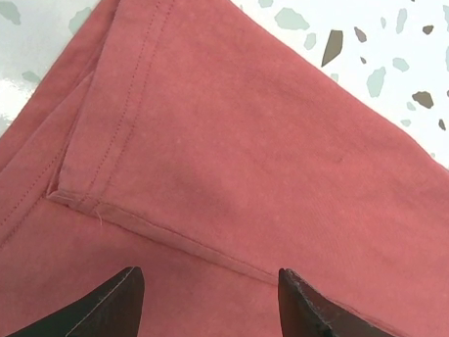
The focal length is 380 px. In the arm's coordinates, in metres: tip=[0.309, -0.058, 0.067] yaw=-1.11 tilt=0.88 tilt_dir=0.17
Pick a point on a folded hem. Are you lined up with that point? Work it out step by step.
Folded hem: pixel (156, 235)
Where the gripper would land if it went straight down: (177, 258)
Offset right in the image ≈ -0.012 m
Offset up in the image ≈ 0.012 m
Image right, in the arm's axes = (cos(yaw), sin(yaw)) = (cos(-1.11), sin(-1.11)) = (0.445, -0.896)
Image up, in the arm's axes = (-sin(yaw), cos(yaw)) = (0.896, 0.445)
Move = offset right · image right + offset up · image up = -0.012 · (0.445, -0.896) + 0.012 · (0.896, 0.445) = (0.005, 0.016) m
New position = tip + move = (0.309, -0.058) + (0.005, 0.016) = (0.314, -0.042) m
Distance to move = √(0.005² + 0.016²) = 0.017 m
Lined up (within 0.02 m)? 0.017 < 0.02, so yes
